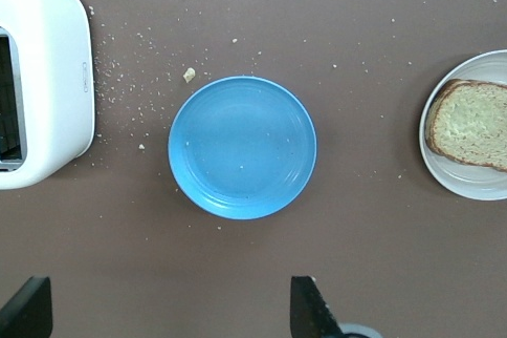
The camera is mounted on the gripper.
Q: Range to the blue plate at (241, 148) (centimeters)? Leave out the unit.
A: 56.3
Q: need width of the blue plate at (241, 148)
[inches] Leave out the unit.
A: 7.9
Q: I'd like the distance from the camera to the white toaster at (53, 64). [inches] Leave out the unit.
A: 16.6
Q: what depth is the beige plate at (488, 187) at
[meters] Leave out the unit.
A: 0.552
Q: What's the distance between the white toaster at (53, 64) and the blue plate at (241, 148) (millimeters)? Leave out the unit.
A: 269
